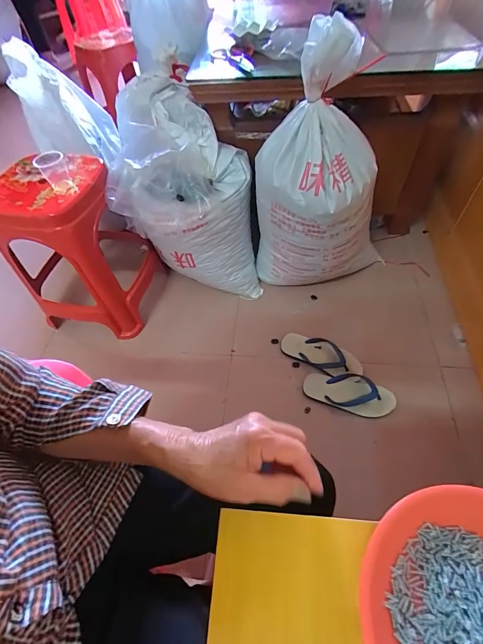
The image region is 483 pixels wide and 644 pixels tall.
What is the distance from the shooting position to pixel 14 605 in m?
0.24

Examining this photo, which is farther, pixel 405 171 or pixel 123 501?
pixel 405 171

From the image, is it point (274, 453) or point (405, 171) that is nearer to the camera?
point (274, 453)

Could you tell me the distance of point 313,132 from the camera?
0.76 metres

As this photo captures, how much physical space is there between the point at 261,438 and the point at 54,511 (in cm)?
22.8

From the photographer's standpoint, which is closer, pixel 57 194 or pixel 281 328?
pixel 57 194

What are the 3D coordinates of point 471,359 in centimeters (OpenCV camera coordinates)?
(62.9, 10.4, 88.2)

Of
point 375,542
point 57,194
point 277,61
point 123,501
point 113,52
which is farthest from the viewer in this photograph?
point 113,52

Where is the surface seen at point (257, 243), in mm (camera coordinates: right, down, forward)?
(50, -246, 1022)

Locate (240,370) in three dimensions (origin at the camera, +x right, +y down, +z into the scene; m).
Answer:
(-0.001, 0.143, 0.947)

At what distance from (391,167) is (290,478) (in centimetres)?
106.9

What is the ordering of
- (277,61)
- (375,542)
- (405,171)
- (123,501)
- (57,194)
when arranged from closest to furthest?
(375,542) → (123,501) → (57,194) → (277,61) → (405,171)

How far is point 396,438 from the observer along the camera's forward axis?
82.5 centimetres

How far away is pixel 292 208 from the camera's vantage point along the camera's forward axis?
807 millimetres

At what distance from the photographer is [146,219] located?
2.955 ft

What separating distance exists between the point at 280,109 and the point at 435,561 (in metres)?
1.26

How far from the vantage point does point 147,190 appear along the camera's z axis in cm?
86.3

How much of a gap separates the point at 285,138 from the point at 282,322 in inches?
20.00

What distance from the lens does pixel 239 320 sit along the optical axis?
1.04 meters

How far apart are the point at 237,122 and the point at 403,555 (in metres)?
1.05

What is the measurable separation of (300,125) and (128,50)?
111.0cm

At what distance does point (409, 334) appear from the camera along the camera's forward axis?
1.03 m

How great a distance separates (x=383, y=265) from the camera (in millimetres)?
1137
